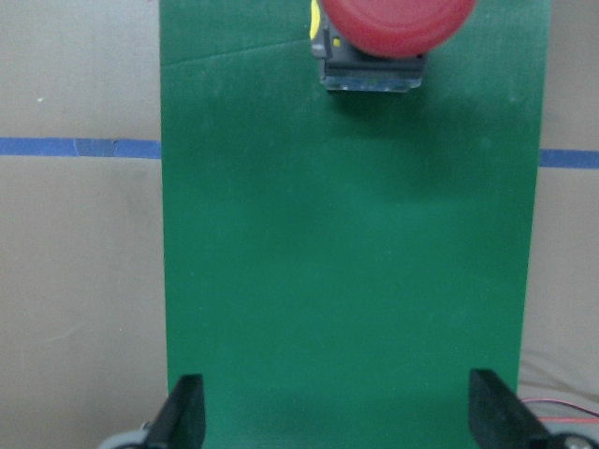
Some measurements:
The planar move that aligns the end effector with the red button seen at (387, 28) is 9 mm right and 111 mm up.
